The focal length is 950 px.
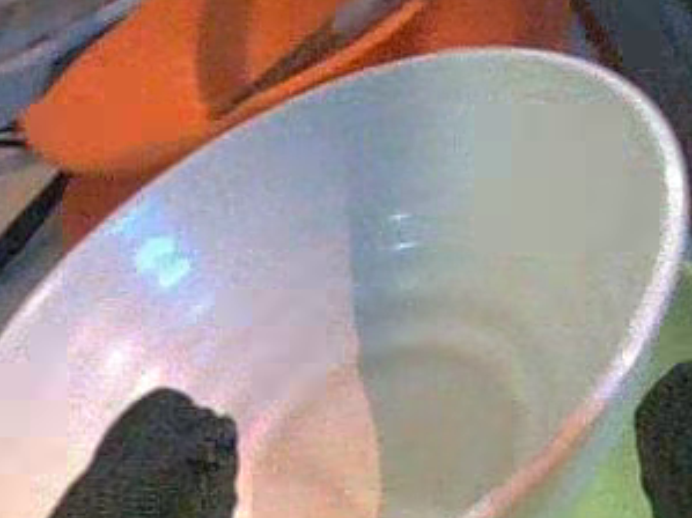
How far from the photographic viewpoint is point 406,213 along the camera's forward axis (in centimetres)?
23.5

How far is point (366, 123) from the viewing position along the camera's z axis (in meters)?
0.232

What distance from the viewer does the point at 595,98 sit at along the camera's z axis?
0.623 ft

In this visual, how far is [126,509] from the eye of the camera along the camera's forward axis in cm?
7.7

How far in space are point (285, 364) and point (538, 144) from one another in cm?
8.7

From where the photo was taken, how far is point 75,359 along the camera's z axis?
224mm

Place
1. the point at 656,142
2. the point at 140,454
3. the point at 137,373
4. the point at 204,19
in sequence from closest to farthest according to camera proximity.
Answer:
the point at 140,454
the point at 656,142
the point at 137,373
the point at 204,19

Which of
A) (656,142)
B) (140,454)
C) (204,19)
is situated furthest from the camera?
(204,19)

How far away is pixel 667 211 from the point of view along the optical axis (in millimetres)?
157

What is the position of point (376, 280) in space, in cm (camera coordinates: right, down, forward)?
(0.8, 0.6, 24.3)

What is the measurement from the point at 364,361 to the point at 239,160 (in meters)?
0.060

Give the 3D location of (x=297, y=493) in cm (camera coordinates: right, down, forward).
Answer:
(-1.2, 5.9, 23.0)

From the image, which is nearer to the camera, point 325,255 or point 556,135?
point 556,135

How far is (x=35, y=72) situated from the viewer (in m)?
0.552

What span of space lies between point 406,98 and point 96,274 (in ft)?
0.282

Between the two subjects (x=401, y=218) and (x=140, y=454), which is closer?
(x=140, y=454)

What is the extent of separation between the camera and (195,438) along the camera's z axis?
9.3 cm

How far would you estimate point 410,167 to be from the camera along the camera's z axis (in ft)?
0.759

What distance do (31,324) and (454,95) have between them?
0.366 feet

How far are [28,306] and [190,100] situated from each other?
0.194 m

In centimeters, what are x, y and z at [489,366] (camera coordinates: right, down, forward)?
(3.4, 2.6, 22.4)

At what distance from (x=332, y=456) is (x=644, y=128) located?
0.110 m

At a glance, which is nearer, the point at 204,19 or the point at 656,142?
the point at 656,142
